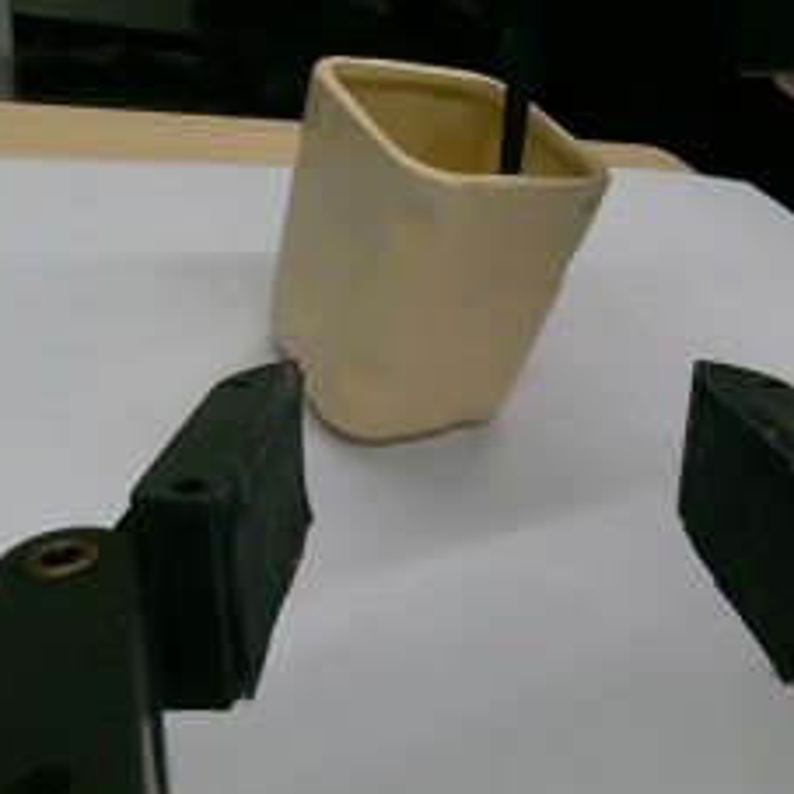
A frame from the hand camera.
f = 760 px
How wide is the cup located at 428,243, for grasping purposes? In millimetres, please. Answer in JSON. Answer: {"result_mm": 99}
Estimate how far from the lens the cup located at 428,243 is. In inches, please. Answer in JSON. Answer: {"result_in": 8.7}
